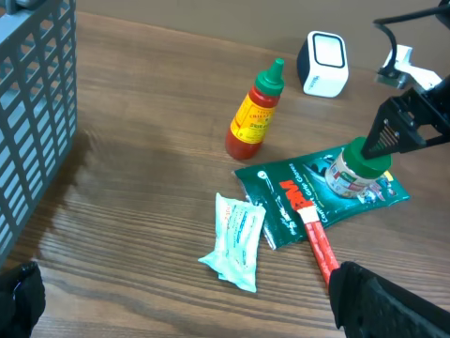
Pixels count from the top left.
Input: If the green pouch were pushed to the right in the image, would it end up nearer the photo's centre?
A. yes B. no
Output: B
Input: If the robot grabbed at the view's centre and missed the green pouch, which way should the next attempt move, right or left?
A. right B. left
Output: A
